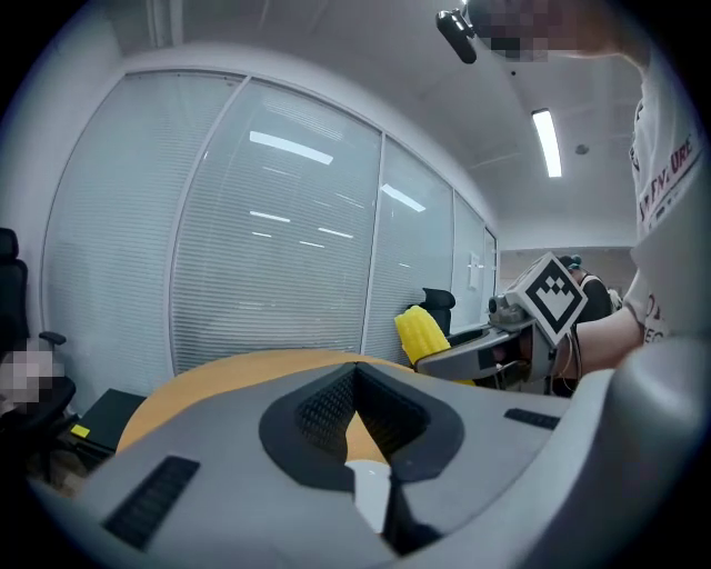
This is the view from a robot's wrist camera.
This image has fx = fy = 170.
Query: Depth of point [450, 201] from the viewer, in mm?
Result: Around 1638 mm
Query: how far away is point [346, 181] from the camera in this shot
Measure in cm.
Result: Around 96.8 cm
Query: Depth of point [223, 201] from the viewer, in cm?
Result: Around 63.8 cm
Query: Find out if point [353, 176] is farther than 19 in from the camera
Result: Yep
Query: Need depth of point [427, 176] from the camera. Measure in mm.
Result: Around 1410 mm
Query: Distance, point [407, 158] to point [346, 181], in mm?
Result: Around 761 mm
